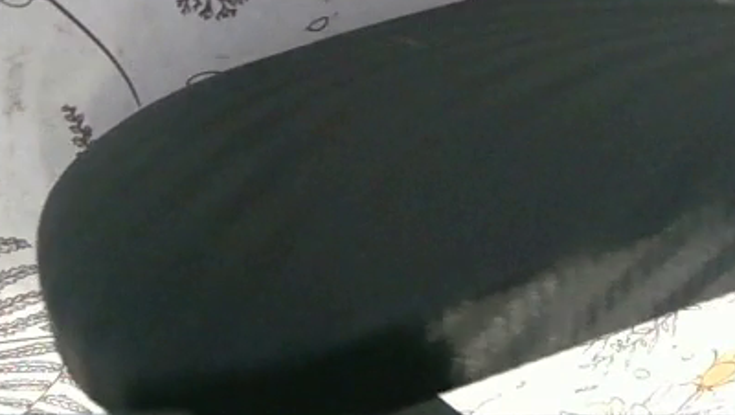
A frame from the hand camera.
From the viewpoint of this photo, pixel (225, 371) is 7.8 cm away.
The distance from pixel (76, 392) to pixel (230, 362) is 9.2 cm.
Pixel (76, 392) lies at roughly 15.6 cm from the camera.
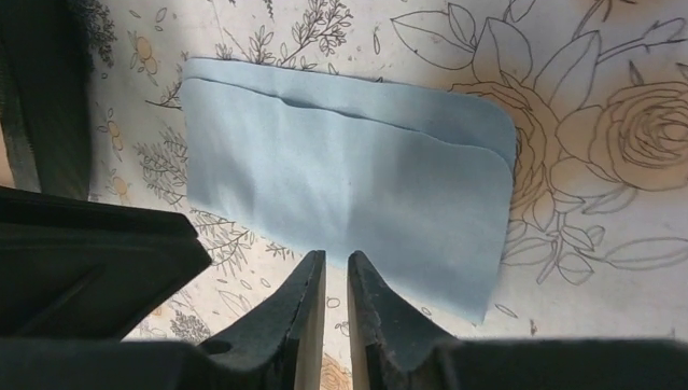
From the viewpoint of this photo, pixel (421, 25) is 12.8 cm away.
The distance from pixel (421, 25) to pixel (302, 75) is 4.7 cm.
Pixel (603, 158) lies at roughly 11.5 cm from the camera.
